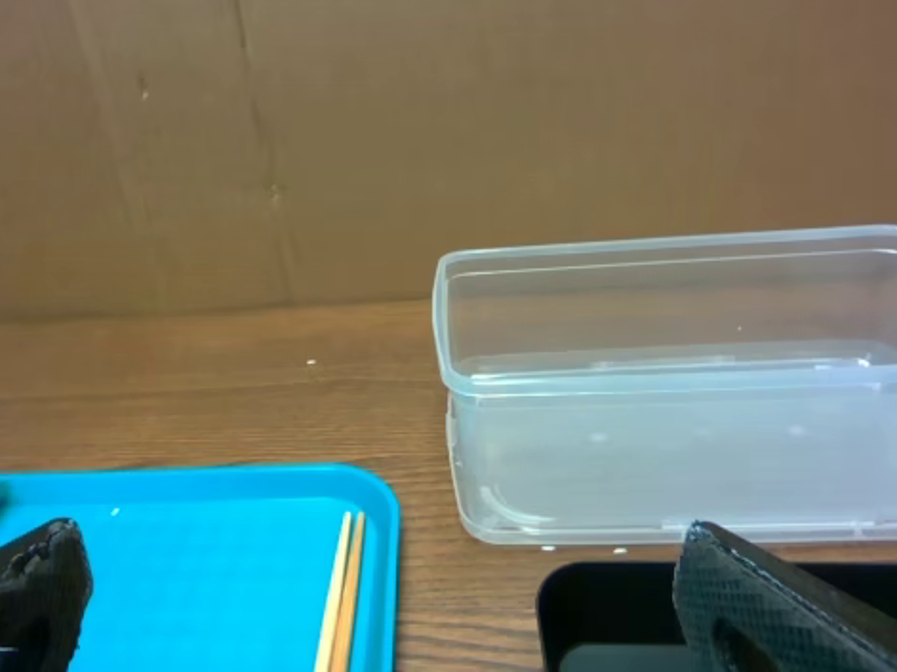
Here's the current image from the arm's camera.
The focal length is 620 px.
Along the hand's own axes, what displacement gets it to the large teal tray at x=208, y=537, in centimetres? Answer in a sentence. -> It's 10.1 centimetres to the left, 19.0 centimetres down and 20.3 centimetres forward.
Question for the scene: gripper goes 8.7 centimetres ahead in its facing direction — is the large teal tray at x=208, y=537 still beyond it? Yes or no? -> Yes.
